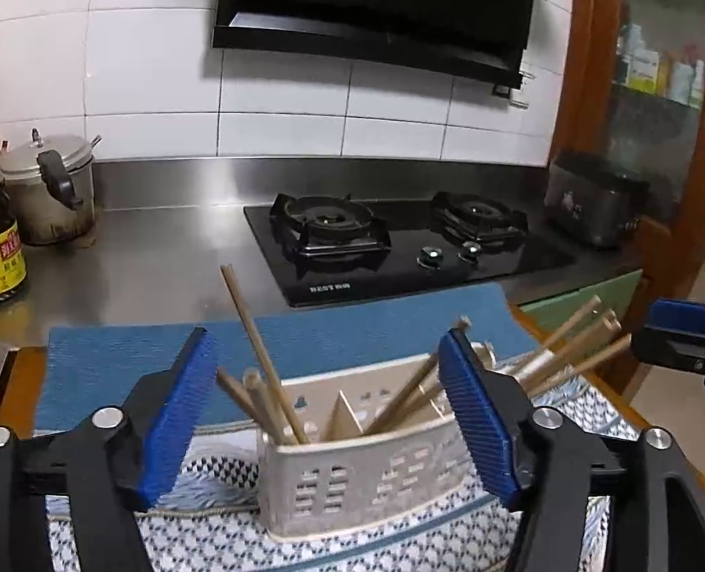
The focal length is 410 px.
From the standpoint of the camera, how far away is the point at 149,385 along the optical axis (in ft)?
0.30

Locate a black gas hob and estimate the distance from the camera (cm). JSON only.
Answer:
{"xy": [390, 239], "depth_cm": 92.1}

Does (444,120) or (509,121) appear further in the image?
(509,121)

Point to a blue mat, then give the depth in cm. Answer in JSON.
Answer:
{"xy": [364, 326], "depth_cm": 56.4}

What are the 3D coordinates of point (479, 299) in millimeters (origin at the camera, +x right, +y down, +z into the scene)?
(203, 25, 643)

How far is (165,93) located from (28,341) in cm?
63.3

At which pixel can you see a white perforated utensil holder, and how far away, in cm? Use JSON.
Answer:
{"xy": [357, 473], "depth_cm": 26.4}

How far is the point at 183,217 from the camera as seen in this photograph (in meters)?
0.88

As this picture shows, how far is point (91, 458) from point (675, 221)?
144.9 cm

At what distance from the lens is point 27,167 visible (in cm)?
55.5

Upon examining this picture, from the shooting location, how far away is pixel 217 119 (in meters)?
0.88

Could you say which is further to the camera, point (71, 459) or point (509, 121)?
point (509, 121)

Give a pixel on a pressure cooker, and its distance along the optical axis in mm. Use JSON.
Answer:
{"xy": [57, 193], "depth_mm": 540}

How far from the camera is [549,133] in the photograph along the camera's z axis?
1.33m

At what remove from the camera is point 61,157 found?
0.57m

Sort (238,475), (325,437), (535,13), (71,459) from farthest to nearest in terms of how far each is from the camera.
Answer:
(535,13)
(238,475)
(325,437)
(71,459)

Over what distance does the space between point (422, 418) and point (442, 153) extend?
3.358 ft

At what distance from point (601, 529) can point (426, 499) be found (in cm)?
20.1

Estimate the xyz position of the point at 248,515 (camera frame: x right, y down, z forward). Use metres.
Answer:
(-0.087, 0.206, 0.317)

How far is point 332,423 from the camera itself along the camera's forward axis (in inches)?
12.16

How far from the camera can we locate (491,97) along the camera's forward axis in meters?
1.15
